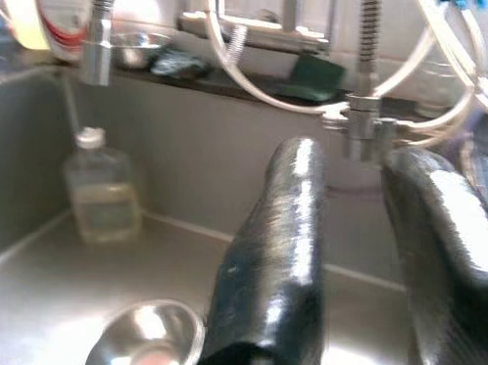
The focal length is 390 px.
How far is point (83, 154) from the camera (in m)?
0.491
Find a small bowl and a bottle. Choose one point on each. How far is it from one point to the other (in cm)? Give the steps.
Small bowl: pixel (135, 51), depth ≈ 49.8 cm
Bottle: pixel (100, 188), depth ≈ 51.2 cm
Gap in the image plane ≈ 18.5 cm
Depth gap = 51.2 - 49.8 = 1.4 cm
Straight-line distance = sqrt(gap in the image plane^2 + depth gap^2) = sqrt(18.5^2 + 1.4^2) = 18.6 cm
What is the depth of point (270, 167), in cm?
8.6
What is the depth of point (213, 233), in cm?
58.4
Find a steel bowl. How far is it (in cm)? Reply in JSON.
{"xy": [148, 347], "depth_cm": 42.1}
